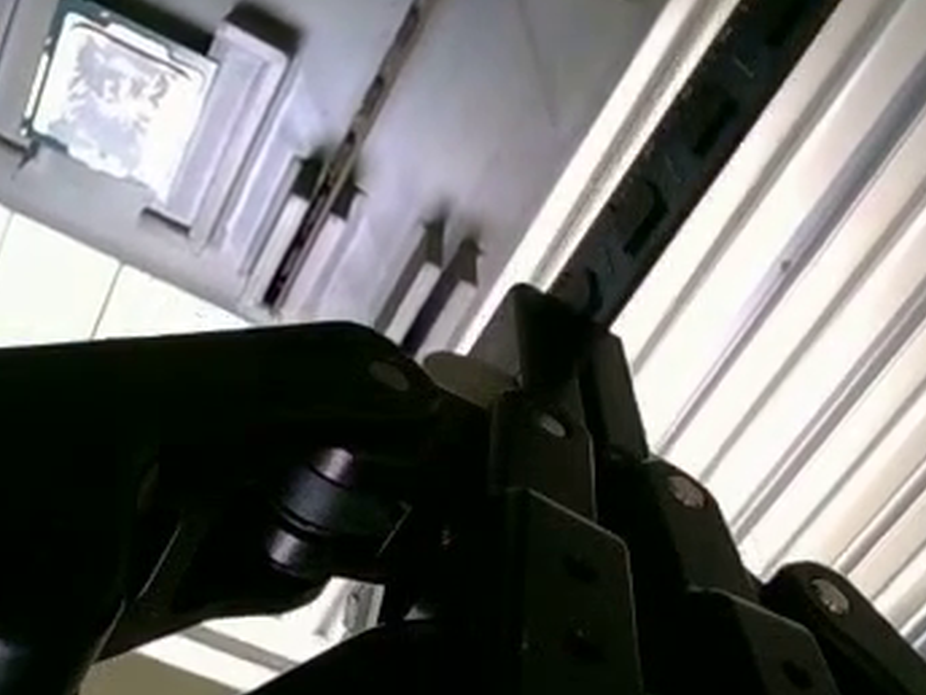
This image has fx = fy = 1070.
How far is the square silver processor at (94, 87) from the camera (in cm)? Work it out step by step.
Real size ≈ 3.7 cm
Endpoints: (40, 64), (194, 130)
Size in pixels = √((194 − 40)² + (130 − 64)²) = 168 px
Depth = focal length × real size / size in pixels = 1070 × 3.7 / 168 = 23.6 cm
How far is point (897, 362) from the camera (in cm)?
31.0
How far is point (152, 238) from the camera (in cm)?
27.5
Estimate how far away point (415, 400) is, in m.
0.11
